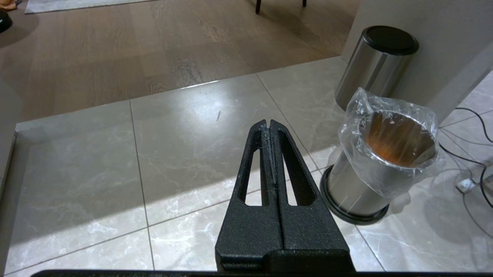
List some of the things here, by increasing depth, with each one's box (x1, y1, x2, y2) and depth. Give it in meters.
clear plastic bag: [339, 88, 446, 198]; 0.742 m
silver trash can: [335, 26, 419, 111]; 0.879 m

